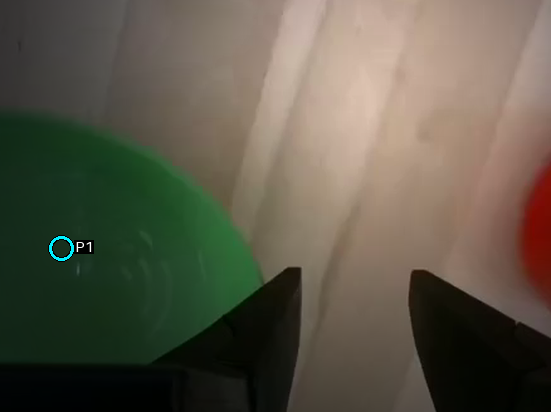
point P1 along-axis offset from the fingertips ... 40 millimetres
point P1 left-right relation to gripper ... left
